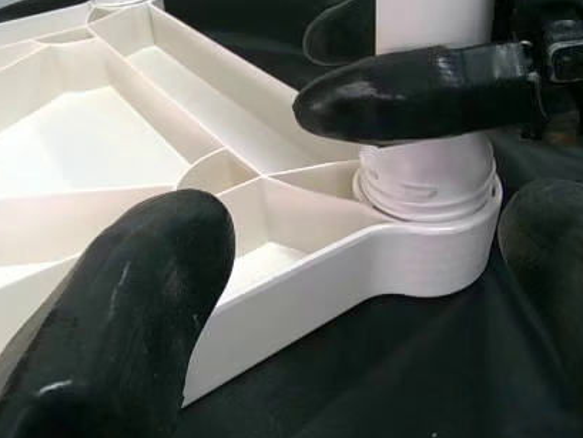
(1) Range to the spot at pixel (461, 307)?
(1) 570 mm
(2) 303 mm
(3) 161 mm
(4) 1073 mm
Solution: 3
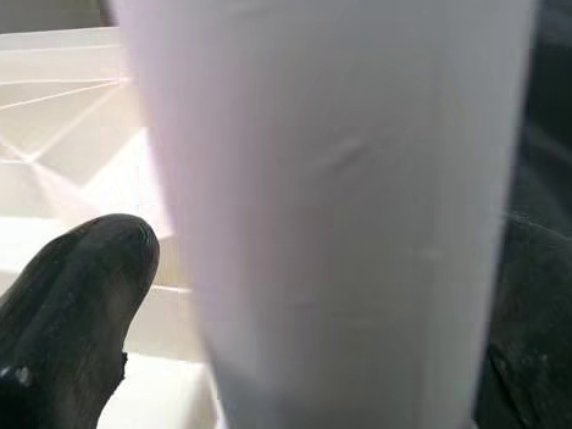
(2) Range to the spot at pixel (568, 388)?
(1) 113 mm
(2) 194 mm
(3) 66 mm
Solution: 3
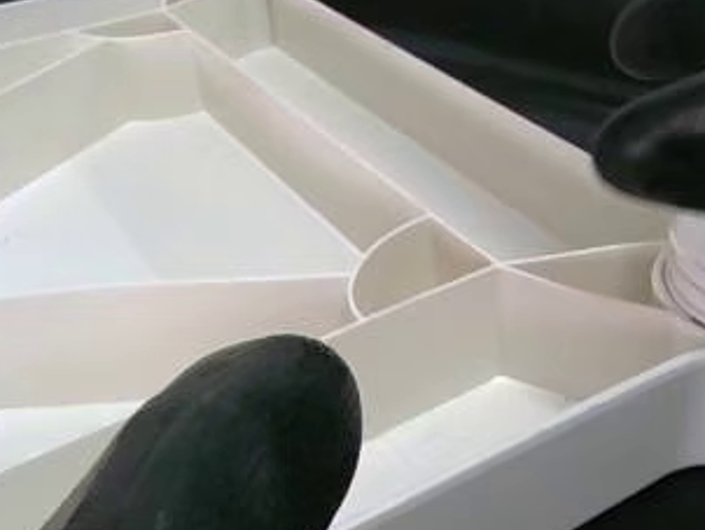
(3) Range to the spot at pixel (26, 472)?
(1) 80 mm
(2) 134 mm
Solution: 2
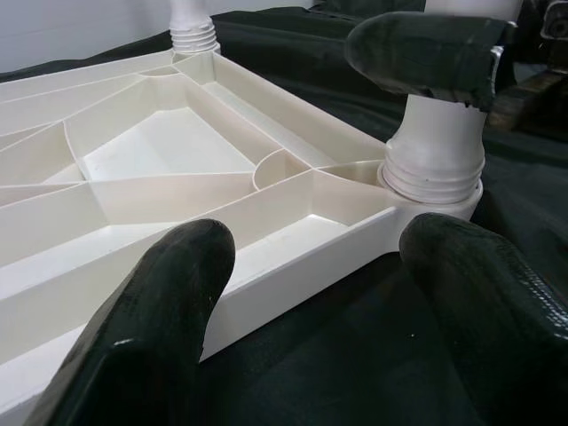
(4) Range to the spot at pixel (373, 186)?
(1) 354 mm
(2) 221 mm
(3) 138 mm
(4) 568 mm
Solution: 3
